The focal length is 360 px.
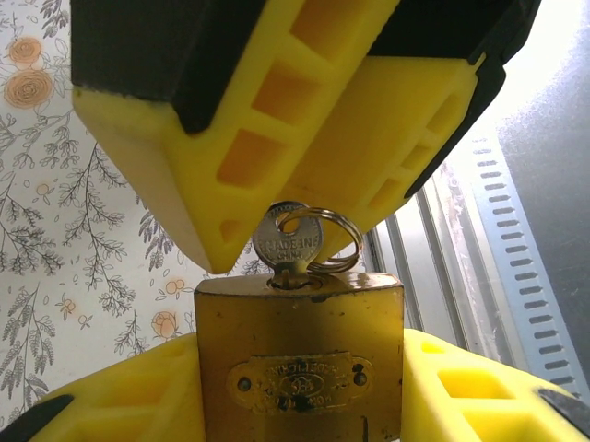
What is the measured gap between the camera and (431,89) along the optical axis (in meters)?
0.08

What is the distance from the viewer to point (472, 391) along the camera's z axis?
0.221ft

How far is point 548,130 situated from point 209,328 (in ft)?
1.19

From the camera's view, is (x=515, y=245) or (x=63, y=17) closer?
(x=515, y=245)

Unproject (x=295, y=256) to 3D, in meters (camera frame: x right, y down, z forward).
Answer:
(-0.001, 0.008, 0.084)

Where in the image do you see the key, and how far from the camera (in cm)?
(288, 241), 8.3 cm

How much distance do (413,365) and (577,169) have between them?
336mm

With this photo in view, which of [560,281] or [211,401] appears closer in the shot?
[211,401]

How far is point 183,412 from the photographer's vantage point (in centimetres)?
6.0

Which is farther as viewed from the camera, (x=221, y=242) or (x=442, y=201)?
(x=442, y=201)

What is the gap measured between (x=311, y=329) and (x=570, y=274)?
0.978 ft

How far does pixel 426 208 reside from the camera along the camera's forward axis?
0.959ft

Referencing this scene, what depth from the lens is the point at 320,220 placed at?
84mm

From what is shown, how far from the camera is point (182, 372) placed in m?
0.07

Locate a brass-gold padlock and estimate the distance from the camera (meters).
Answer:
(300, 359), 0.077 meters

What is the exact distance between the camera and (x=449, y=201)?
0.968ft

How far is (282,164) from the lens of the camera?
0.06 m

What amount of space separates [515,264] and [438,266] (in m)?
0.06

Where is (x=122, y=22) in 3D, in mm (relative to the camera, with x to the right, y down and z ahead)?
(-24, -27, 48)
